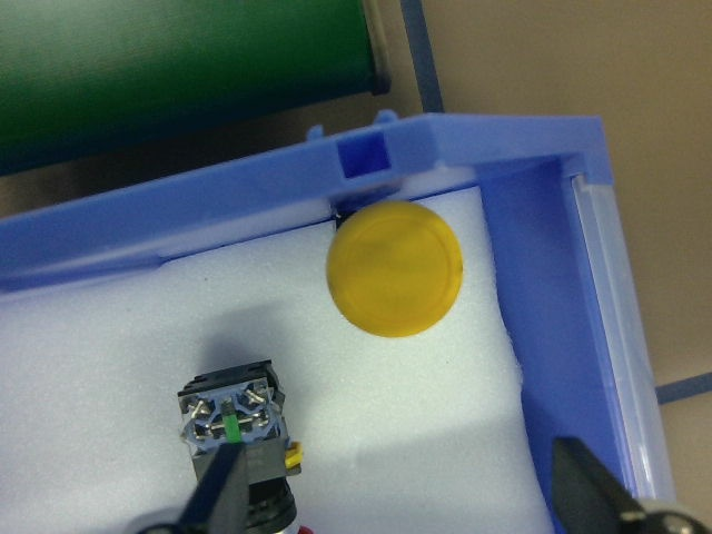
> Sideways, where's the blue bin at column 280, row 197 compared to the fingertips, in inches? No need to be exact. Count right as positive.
-1
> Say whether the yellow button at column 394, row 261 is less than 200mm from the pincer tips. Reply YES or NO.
YES
